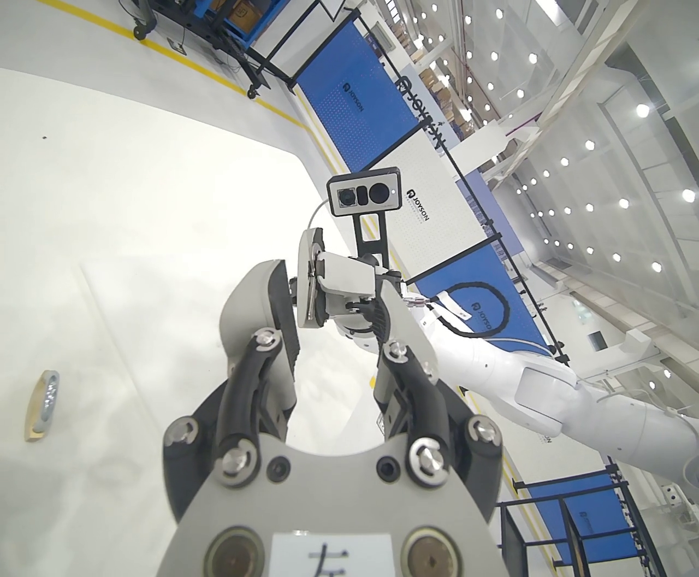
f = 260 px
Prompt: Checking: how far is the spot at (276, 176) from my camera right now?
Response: 0.60 m.

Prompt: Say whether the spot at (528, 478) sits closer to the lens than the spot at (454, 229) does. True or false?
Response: False.

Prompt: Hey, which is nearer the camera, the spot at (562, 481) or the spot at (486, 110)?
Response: The spot at (562, 481).

